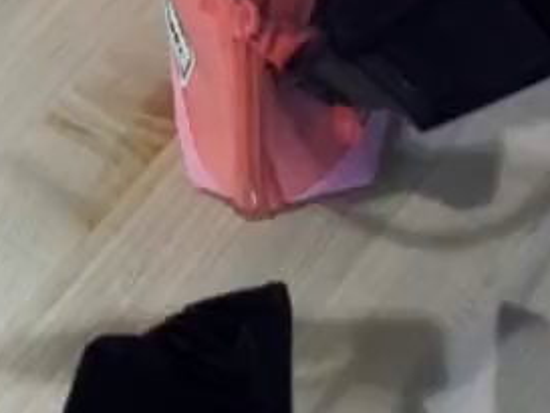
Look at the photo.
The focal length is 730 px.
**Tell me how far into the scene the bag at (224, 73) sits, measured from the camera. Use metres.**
0.242 m.

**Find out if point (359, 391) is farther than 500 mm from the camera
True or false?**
False.

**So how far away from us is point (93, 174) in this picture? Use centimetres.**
30.0 cm.

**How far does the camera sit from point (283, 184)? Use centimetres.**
26.2 cm.

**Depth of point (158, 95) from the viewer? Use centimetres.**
31.0 cm.

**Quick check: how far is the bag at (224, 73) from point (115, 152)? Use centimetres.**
8.1 cm.

